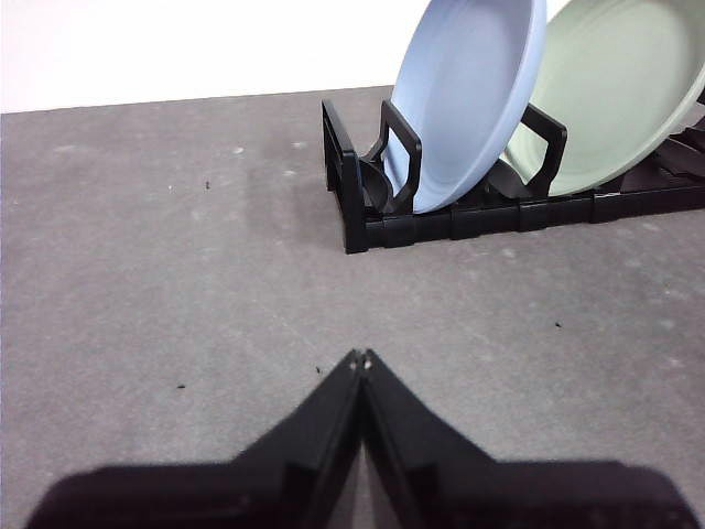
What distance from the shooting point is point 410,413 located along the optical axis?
9.4 centimetres

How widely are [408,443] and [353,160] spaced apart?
0.264 meters

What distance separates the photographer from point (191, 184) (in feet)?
1.514

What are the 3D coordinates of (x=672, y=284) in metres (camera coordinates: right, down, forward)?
(0.204, 0.013, 0.330)

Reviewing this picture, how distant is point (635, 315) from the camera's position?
305 millimetres

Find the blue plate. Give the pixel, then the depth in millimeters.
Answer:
(468,99), 381 millimeters

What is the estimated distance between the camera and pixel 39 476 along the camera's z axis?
22.4cm

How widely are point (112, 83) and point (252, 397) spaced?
1.834ft

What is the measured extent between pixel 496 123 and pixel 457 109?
10.3 centimetres

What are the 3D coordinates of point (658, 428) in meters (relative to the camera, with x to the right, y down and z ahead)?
(0.142, 0.078, 0.240)

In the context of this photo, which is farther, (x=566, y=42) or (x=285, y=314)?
(x=566, y=42)

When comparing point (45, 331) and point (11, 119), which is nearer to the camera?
point (45, 331)

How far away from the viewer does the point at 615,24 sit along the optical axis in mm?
408

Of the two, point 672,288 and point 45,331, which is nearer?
point 45,331

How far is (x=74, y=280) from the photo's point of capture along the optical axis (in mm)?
343

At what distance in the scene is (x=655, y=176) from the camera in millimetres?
446

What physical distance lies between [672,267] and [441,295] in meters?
0.165

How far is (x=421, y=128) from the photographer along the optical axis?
1.439 ft
